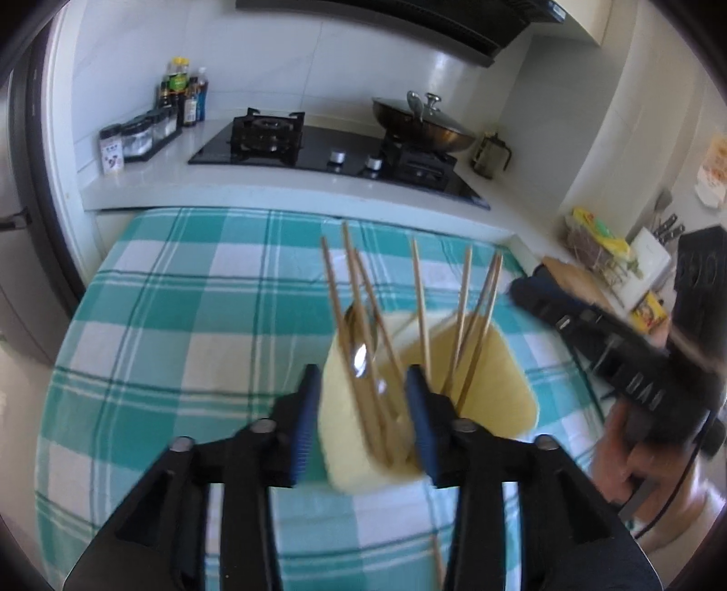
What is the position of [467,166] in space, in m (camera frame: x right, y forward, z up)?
(0.431, 0.984, 0.542)

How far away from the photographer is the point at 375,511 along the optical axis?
0.21m

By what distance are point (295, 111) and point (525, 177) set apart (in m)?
0.85

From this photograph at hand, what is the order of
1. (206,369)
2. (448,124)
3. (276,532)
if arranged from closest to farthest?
(276,532)
(206,369)
(448,124)

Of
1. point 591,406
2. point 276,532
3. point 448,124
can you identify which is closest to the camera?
point 276,532

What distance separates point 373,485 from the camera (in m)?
0.16

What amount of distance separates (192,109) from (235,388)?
0.87 meters

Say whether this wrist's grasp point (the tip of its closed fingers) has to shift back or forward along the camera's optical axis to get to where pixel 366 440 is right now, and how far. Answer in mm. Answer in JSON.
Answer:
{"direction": "forward", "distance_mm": 24}

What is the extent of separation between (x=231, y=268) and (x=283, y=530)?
340mm

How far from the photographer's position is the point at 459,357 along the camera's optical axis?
0.809 feet

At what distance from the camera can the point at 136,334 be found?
26.0 cm

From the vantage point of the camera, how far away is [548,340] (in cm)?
45.4

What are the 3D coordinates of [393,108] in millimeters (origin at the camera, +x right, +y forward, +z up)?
(80, 567, 469)

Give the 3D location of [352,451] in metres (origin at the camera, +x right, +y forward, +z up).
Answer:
(-0.006, 0.170, -0.101)

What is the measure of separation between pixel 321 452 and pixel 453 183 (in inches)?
29.11

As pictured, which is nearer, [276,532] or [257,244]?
[276,532]

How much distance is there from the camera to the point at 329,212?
51.1 centimetres

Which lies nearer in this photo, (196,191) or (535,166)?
(196,191)

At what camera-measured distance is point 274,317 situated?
34.2 centimetres

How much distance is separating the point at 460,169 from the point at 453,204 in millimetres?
420

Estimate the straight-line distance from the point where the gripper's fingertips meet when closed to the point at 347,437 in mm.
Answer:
76

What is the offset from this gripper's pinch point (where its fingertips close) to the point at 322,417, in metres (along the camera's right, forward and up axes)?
(-0.035, 0.110, -0.072)

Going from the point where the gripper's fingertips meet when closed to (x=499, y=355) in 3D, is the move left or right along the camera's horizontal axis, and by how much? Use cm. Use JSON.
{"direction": "right", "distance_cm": 12.8}

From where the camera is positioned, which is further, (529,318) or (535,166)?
(535,166)

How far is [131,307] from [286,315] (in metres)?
0.22

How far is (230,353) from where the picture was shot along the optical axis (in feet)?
0.95

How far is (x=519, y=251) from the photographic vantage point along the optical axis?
0.61m
